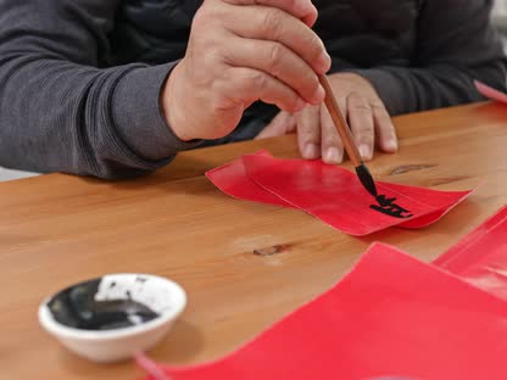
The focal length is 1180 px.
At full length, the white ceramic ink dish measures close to 3in.
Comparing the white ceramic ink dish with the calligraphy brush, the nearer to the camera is the white ceramic ink dish.
